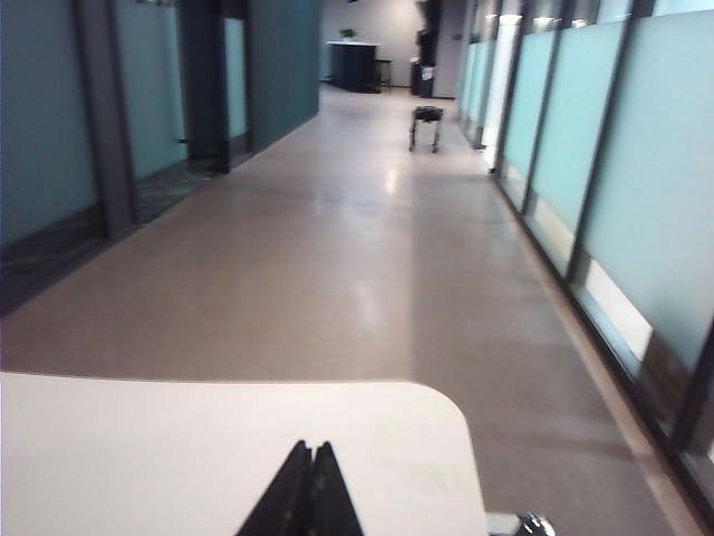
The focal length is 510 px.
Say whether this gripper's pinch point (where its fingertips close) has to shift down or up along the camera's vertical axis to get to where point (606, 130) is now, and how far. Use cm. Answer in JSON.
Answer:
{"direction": "up", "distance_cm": 56.5}

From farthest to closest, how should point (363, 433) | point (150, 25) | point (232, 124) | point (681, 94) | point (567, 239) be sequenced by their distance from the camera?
point (232, 124) → point (150, 25) → point (567, 239) → point (681, 94) → point (363, 433)

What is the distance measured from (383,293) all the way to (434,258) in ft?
1.691

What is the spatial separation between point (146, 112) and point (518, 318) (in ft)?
8.638

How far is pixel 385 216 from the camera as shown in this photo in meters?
3.237

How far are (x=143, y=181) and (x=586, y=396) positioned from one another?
2.844 meters

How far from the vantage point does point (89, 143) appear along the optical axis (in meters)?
2.560

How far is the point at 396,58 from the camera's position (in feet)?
19.907

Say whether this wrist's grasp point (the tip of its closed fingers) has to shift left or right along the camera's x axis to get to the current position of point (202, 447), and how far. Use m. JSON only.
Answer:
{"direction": "left", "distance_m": 0.104}

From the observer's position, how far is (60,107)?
2.357 m

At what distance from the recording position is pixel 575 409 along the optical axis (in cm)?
159.3

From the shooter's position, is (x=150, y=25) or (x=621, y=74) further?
(x=150, y=25)

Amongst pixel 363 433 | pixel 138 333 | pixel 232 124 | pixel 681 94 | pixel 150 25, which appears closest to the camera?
pixel 363 433

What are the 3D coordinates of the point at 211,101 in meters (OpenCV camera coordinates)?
(-1.157, -1.258, 3.876)

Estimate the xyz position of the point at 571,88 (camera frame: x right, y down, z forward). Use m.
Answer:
(0.986, -0.840, 2.413)

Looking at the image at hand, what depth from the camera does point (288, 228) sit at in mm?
2949

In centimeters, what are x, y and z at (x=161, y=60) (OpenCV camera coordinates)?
(-135.5, -137.7, 341.9)

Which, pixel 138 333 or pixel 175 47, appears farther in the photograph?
pixel 175 47

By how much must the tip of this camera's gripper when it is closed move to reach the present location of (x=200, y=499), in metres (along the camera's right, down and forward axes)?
(-0.092, 0.108, 0.221)

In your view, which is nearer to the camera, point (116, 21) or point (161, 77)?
point (116, 21)

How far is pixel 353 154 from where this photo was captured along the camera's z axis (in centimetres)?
453.9

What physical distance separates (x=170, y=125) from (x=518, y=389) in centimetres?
302.1

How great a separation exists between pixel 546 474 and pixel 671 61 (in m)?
1.260

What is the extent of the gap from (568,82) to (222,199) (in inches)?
86.40

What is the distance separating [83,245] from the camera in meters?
2.465

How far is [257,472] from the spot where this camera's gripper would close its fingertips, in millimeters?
269

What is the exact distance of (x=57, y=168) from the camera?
2.359 meters
